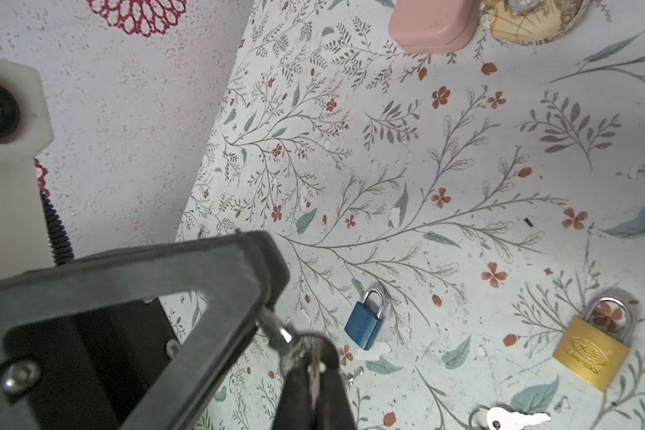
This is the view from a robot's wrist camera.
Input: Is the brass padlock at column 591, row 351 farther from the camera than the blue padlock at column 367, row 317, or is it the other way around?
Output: the blue padlock
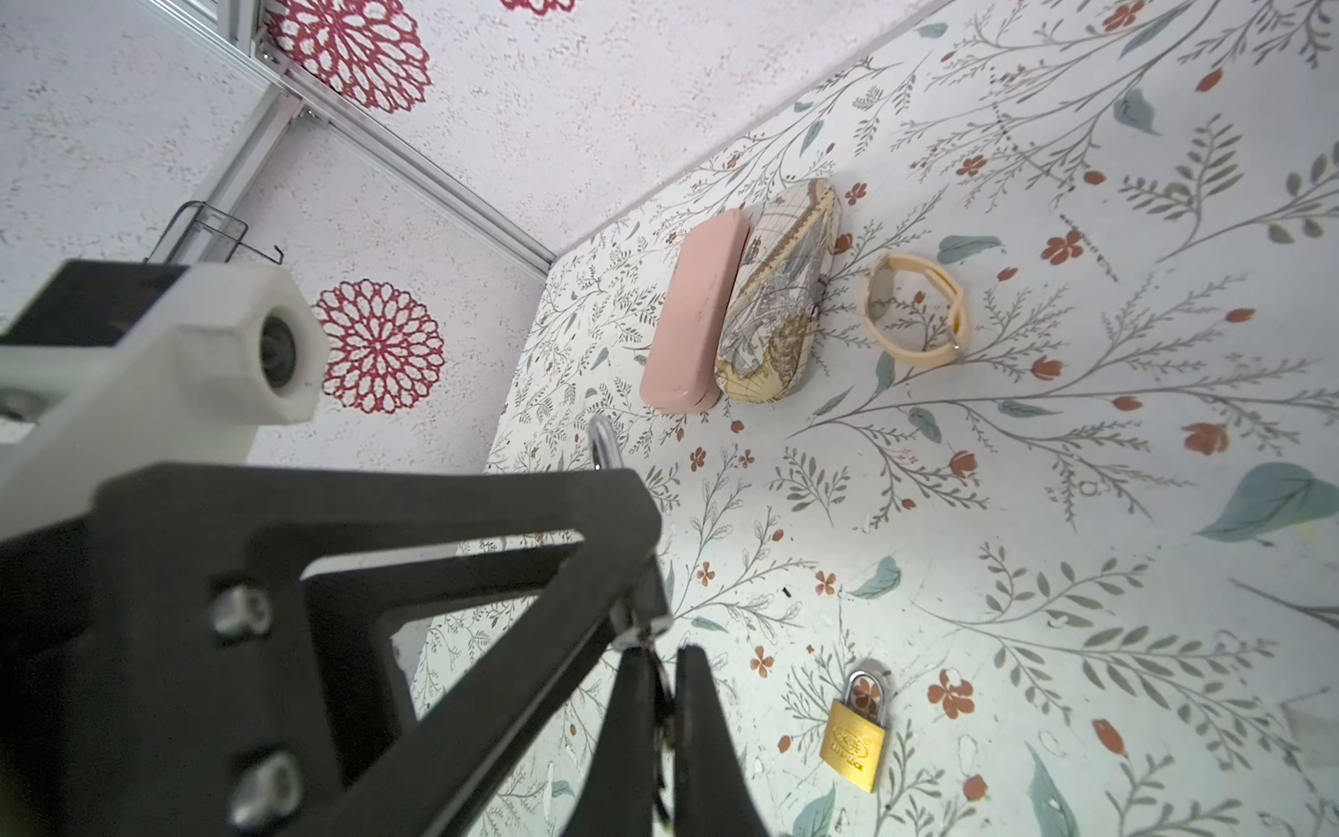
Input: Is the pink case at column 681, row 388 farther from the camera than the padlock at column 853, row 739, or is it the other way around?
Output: the pink case
